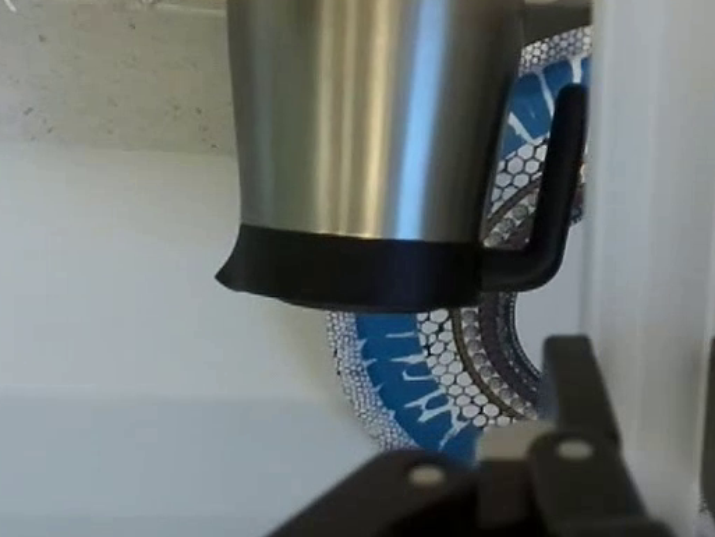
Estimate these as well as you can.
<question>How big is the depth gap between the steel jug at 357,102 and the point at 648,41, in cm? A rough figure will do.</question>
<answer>33</answer>
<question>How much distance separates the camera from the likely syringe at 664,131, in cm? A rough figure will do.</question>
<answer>16</answer>
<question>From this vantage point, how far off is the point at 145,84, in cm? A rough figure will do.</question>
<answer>71</answer>
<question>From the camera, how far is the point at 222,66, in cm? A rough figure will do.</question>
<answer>72</answer>
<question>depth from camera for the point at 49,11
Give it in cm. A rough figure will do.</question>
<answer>70</answer>
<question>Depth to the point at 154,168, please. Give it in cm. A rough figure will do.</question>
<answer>72</answer>
